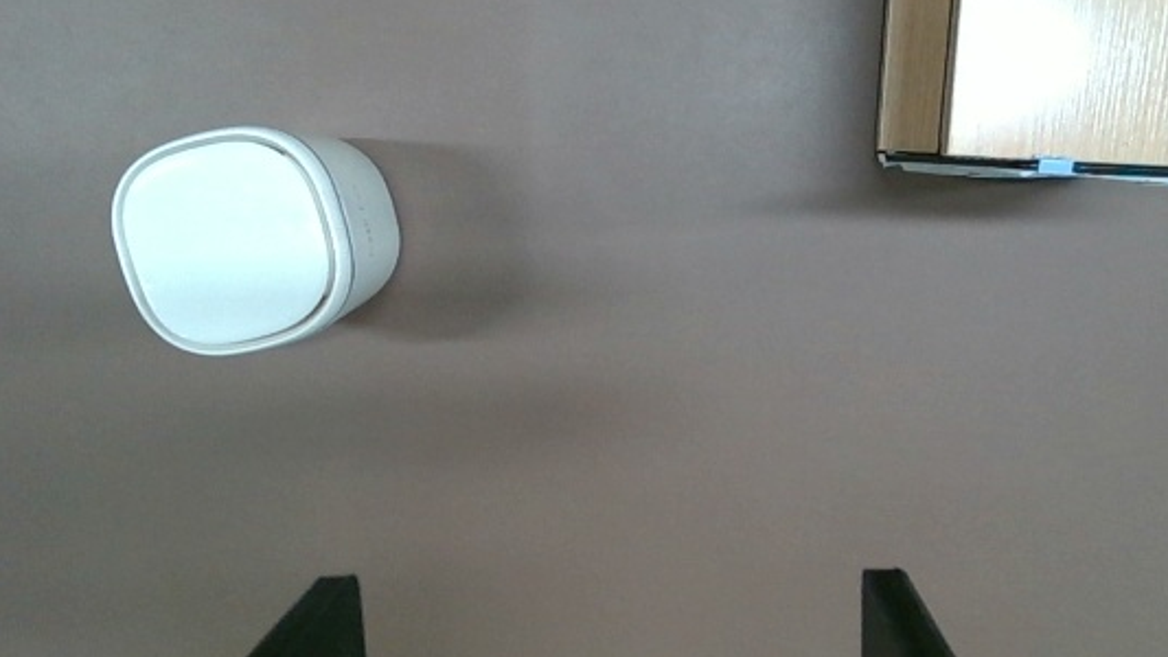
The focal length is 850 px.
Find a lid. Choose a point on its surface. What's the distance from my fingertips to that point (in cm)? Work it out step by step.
Where the fingertips would meet: pixel (620, 563), depth ≈ 15.5 cm
Lid: pixel (218, 217), depth ≈ 48.7 cm
Ahead = object depth − fingertip depth = 48.7 − 15.5 = 33.2 cm
Right of the fingertips ≈ -25.5 cm
Down from the fingertips ≈ -8.5 cm
Total distance = √(ahead² + right² + down²) = √(33.2² + (-25.5)² + (-8.5)²) = 42.7 cm
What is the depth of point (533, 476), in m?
0.648
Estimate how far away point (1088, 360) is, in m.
0.640
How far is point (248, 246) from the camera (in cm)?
49.0
